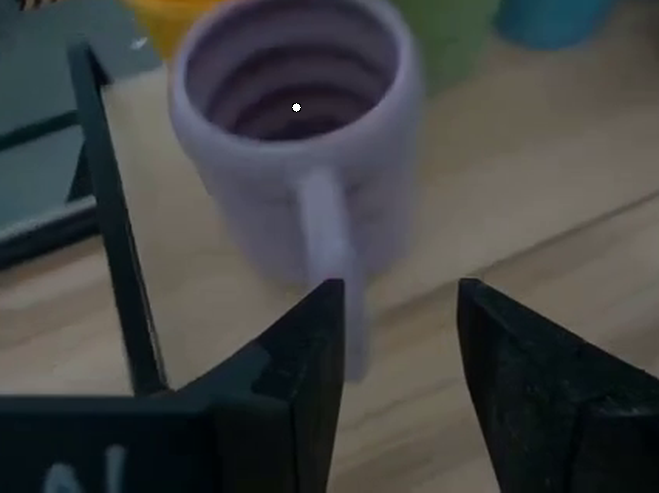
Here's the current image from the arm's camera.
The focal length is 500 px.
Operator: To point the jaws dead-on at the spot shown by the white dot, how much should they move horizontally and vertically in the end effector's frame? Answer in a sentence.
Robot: You point straight at the spot shown by the white dot after moving 3.7 cm to the left and 2.9 cm up.
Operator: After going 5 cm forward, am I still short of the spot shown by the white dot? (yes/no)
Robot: Yes.
